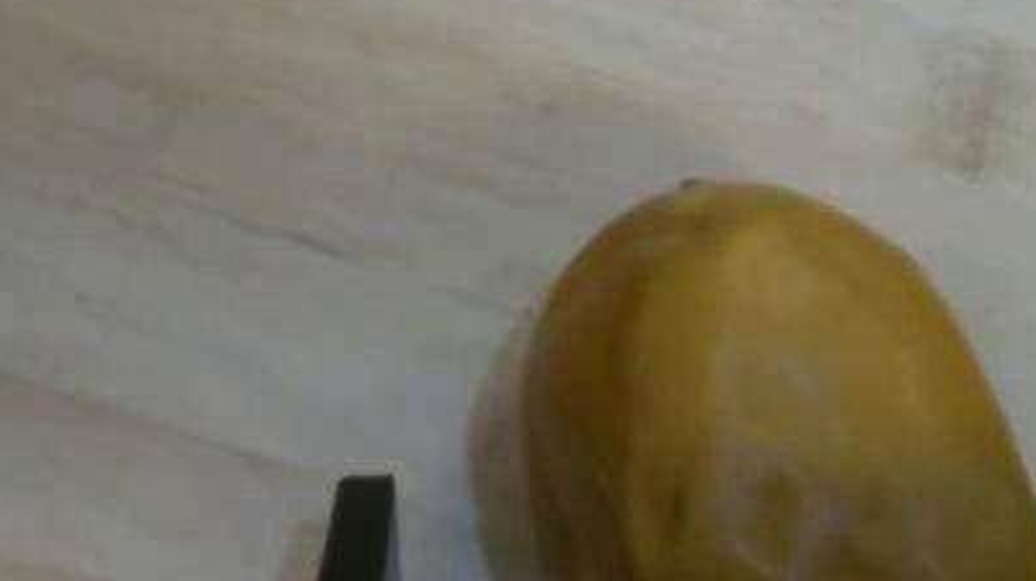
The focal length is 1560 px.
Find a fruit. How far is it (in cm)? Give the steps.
Pixel: (784, 468)
Edge pixels: (537, 563), (1009, 430)
Span in pixels = sqrt((1009 - 537)^2 + (563 - 430)^2) = 490 px
Actual span: about 5.8 cm
Depth = focal length * actual span / span in pixels = 1560 * 5.8 / 490 = 18.5 cm
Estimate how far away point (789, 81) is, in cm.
23.6
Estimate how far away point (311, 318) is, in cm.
22.5
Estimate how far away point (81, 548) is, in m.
0.216
